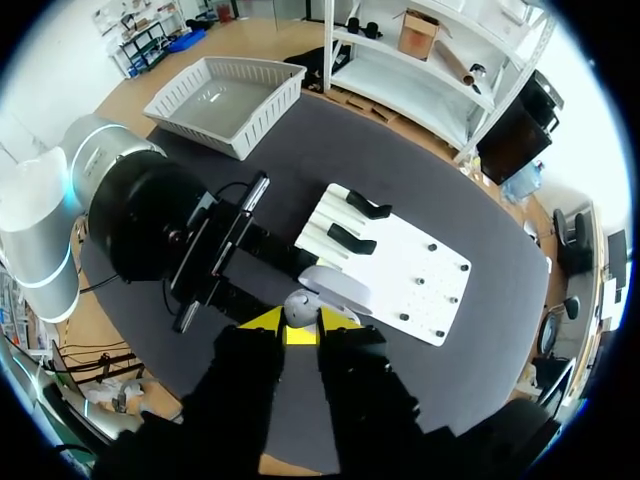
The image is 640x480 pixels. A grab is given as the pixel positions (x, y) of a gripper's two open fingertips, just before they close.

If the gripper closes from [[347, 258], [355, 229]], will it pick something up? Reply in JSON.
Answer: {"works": true}

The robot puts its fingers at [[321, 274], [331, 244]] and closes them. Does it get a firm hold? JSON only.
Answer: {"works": false, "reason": "misses"}

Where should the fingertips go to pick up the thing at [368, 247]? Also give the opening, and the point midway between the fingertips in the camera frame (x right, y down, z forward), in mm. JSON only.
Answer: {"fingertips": [[342, 255], [355, 230]], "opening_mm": 43, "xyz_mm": [60, 14, 303]}

